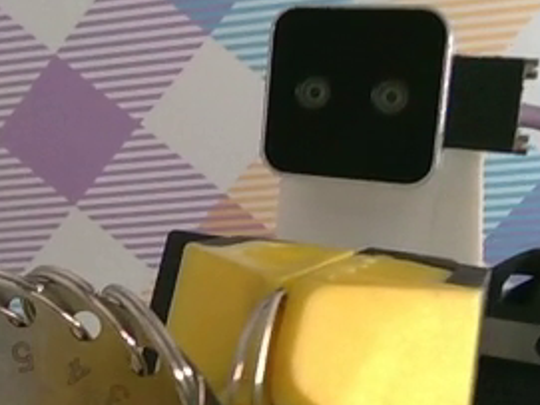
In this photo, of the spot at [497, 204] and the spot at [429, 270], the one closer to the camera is the spot at [429, 270].
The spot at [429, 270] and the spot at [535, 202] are 0.52 meters apart.
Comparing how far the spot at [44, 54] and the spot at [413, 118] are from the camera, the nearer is the spot at [413, 118].
